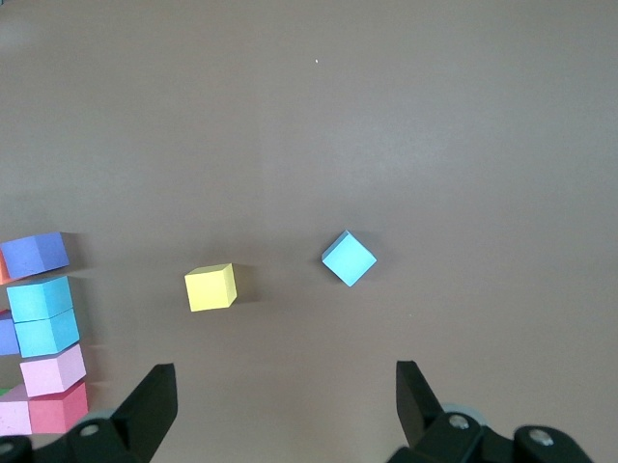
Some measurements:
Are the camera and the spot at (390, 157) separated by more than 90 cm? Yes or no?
No.
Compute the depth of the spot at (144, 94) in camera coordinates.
About 61.4 cm.
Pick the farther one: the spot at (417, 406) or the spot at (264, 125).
The spot at (264, 125).
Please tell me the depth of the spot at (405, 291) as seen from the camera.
About 63.8 cm.
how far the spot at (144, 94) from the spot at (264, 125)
About 20.6 cm.
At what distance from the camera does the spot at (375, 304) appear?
About 64.2 cm.
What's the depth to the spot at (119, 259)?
About 65.0 cm.
